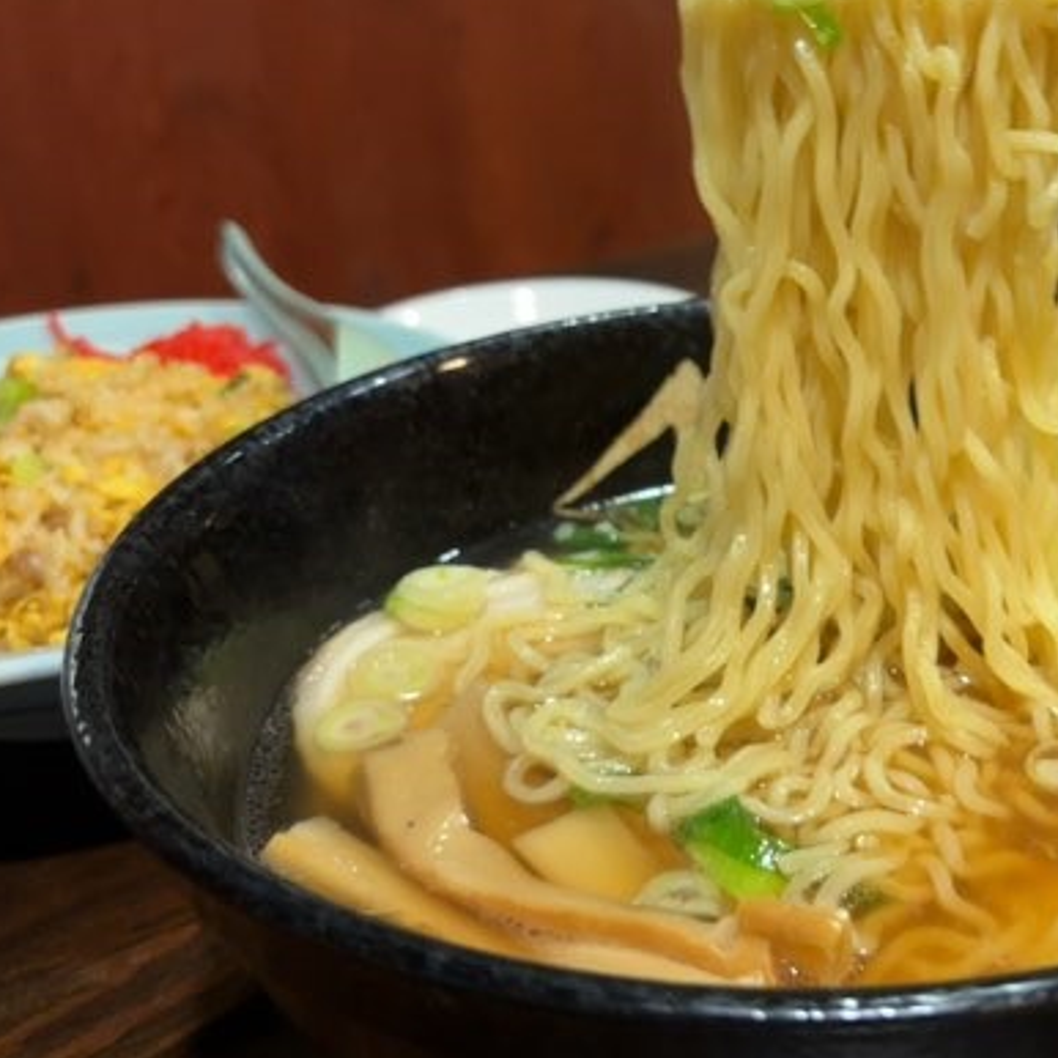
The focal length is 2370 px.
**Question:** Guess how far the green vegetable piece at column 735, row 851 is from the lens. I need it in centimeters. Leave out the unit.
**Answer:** 32.4

